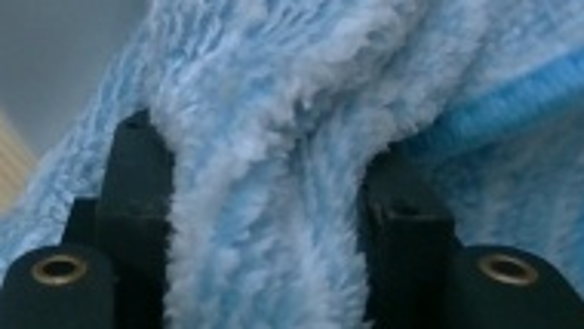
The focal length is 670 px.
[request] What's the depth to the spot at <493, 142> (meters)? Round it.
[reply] 0.10
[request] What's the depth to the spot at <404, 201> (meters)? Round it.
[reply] 0.08
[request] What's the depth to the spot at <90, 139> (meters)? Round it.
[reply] 0.10
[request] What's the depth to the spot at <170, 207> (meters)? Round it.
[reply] 0.07
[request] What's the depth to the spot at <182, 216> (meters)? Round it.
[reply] 0.07
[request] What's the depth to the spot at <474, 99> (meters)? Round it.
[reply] 0.09
